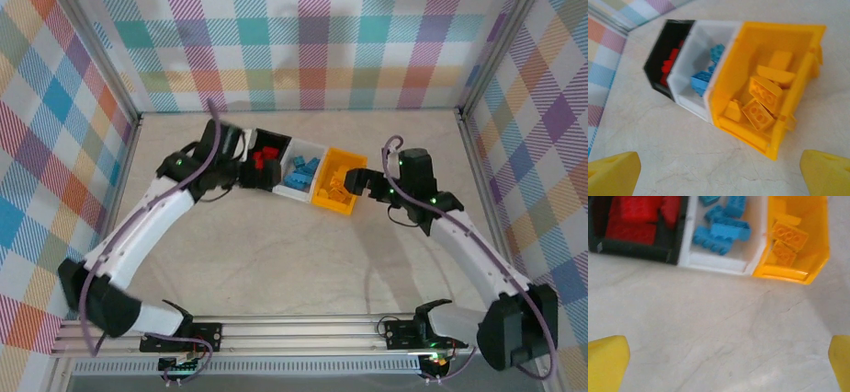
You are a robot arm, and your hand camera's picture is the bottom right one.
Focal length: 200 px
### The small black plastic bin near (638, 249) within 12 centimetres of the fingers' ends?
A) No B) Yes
A

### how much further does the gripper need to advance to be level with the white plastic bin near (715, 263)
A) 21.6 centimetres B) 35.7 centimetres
A

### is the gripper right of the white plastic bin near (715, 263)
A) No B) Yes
B

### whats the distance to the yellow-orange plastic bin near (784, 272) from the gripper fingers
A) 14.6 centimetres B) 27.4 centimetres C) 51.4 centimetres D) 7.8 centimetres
B

